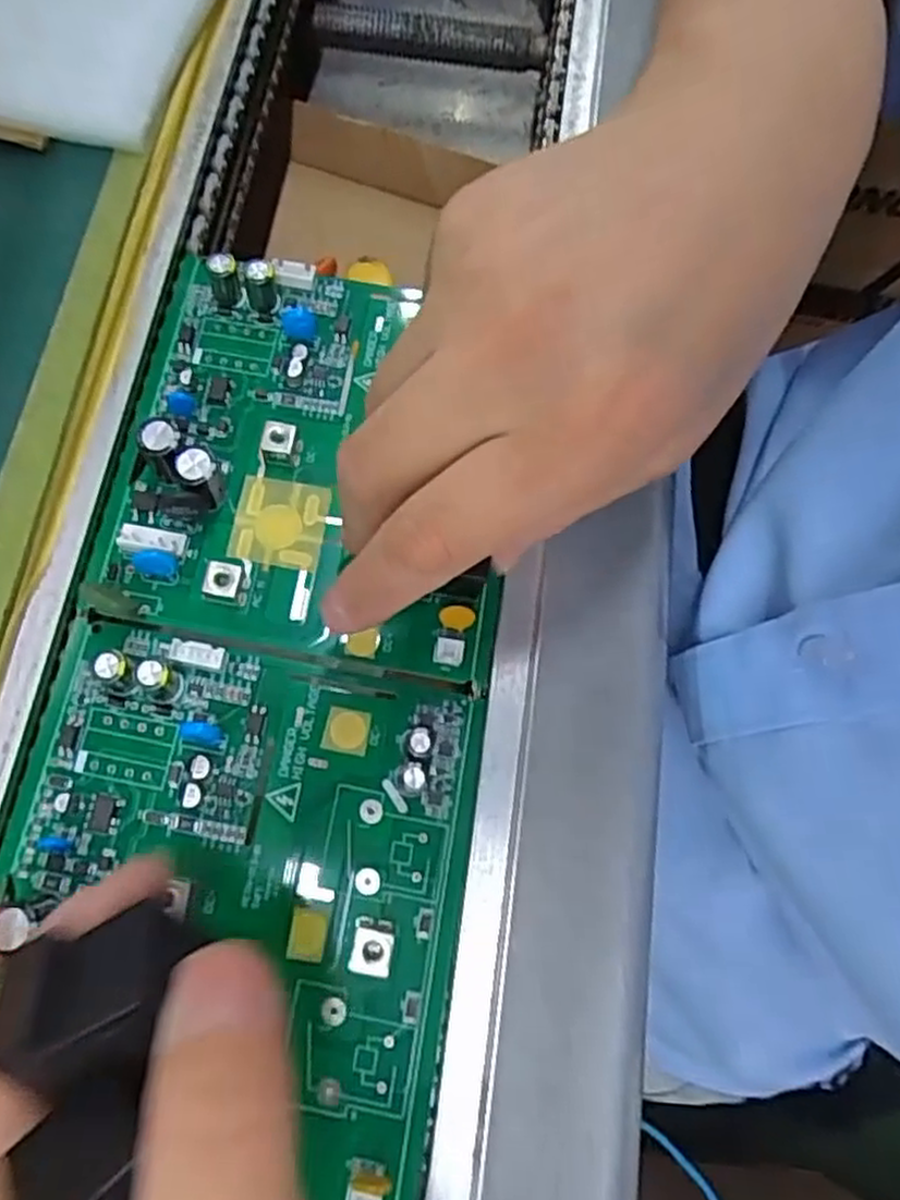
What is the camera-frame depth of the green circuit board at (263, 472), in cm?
24.5
